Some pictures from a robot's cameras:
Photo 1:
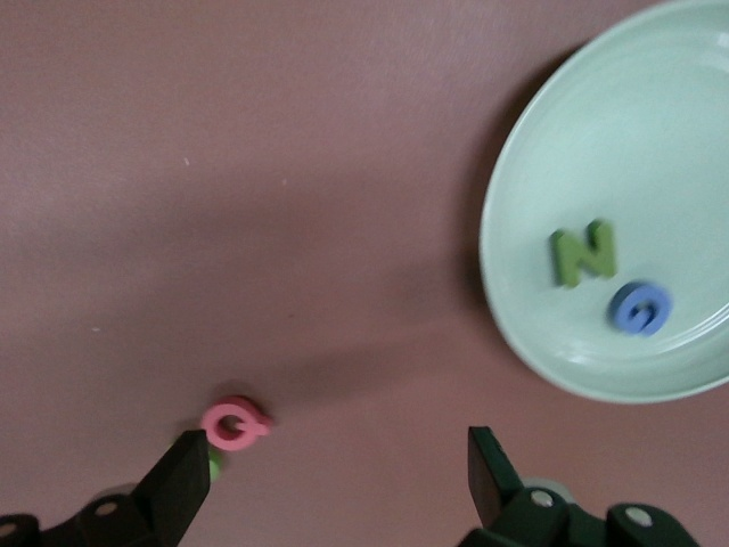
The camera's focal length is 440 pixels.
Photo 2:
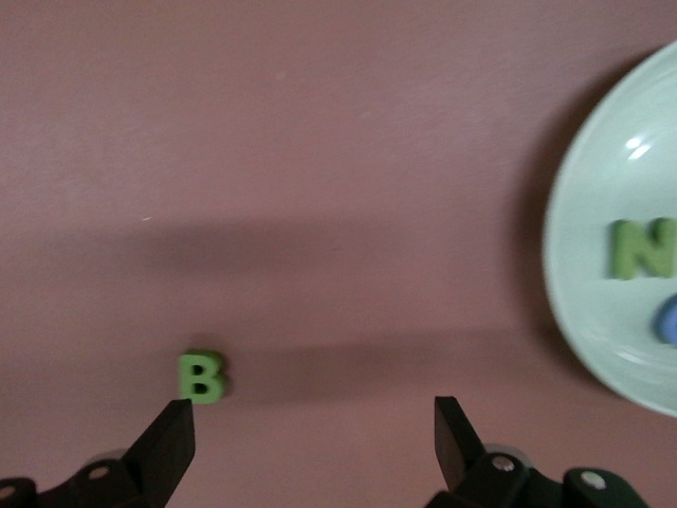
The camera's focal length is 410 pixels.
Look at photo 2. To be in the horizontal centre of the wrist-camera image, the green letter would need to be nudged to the right.
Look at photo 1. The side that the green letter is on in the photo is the right.
